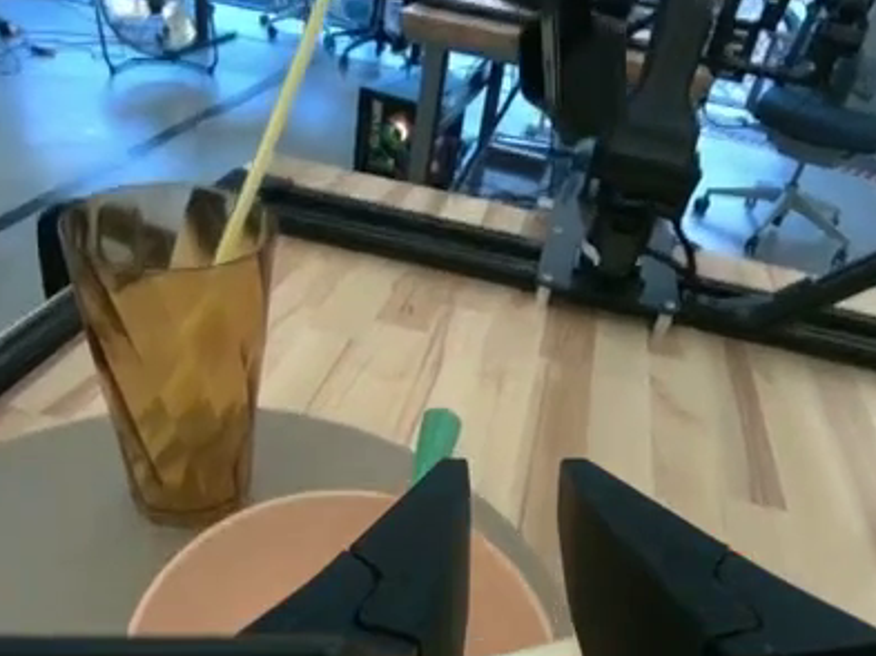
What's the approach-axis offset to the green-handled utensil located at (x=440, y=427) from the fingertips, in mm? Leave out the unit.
189

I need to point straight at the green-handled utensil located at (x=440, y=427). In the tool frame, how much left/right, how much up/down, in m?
left 0.016 / down 0.074

